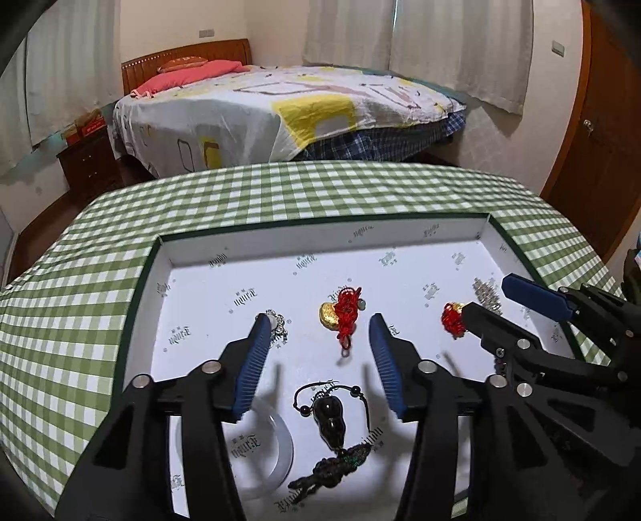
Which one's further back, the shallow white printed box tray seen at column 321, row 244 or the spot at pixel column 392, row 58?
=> the spot at pixel column 392, row 58
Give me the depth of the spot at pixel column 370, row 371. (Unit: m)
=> 0.144 meters
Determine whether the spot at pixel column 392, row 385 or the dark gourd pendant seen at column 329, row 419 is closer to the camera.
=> the spot at pixel column 392, row 385
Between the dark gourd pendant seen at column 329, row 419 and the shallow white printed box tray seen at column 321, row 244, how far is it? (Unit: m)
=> 0.139 meters
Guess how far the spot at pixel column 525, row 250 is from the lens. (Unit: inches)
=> 9.4 inches
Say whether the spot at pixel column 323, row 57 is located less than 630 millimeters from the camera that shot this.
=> no
